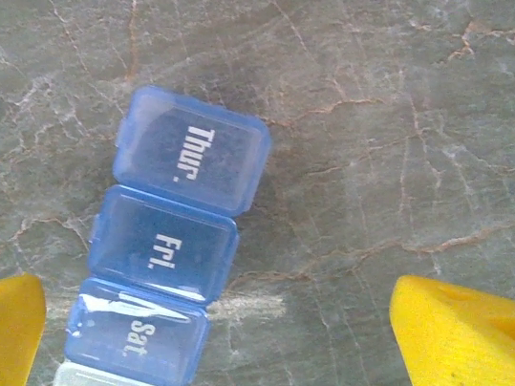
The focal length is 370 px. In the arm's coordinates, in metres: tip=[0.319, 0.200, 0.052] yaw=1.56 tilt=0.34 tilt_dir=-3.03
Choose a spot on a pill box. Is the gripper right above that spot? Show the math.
Pill box: pixel (165, 243)
Going straight down, the gripper lands at: (220, 271)
Offset right in the picture ≈ -0.015 m
Offset up in the picture ≈ 0.009 m
Picture right, in the arm's axes = (cos(yaw), sin(yaw)) = (cos(1.56), sin(1.56)) = (0.011, 1.000)
Picture up, in the arm's axes = (-sin(yaw), cos(yaw)) = (-1.000, 0.011)
Move = offset right × picture right + offset up × picture up = -0.015 × (0.011, 1.000) + 0.009 × (-1.000, 0.011) = (-0.009, -0.015) m
Goal = tip + move = (0.319, 0.200) + (-0.009, -0.015) = (0.310, 0.185) m
Distance to move = √((-0.009)² + (-0.015)²) = 0.017 m
Lined up (within 0.02 m)? 0.017 < 0.02, so yes
